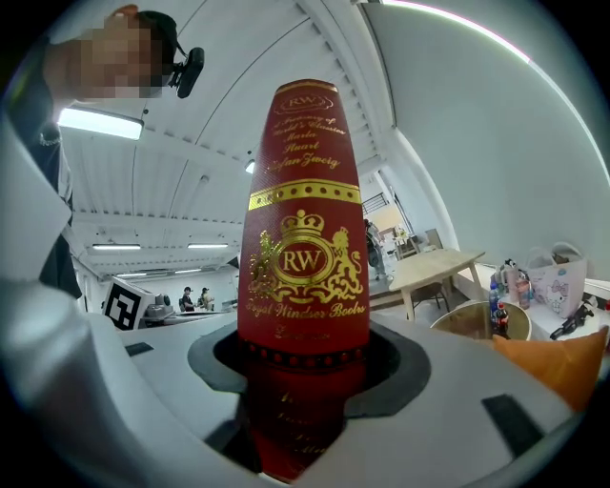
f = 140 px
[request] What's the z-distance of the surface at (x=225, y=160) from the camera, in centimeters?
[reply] 169.6 cm
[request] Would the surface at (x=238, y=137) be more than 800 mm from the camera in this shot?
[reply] yes
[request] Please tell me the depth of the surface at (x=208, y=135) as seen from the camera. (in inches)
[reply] 50.4 in
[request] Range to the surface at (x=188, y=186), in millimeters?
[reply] 1858 mm
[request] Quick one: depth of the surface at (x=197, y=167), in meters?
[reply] 1.632 m
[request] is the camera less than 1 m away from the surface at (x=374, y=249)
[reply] no
